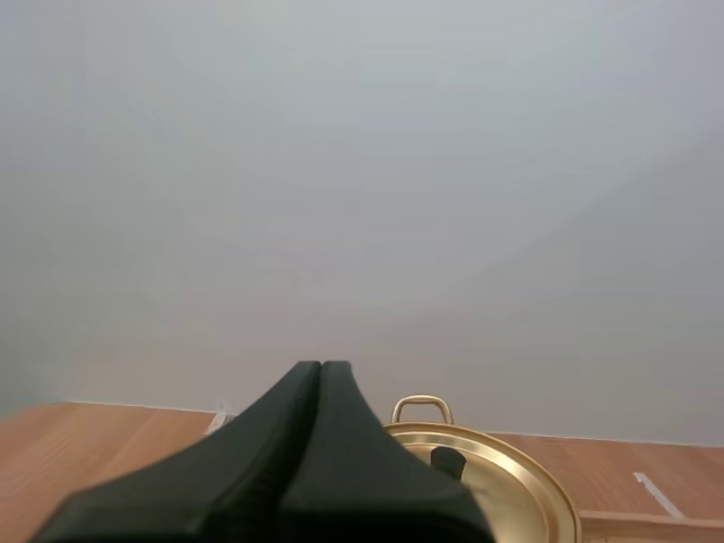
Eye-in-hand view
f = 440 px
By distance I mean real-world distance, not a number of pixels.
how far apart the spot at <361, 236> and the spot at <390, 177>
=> 6.9 cm.
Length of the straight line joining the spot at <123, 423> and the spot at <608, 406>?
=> 54.3 cm.
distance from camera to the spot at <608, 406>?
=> 50.6 cm.
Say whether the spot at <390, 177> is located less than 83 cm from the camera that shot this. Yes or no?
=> Yes.
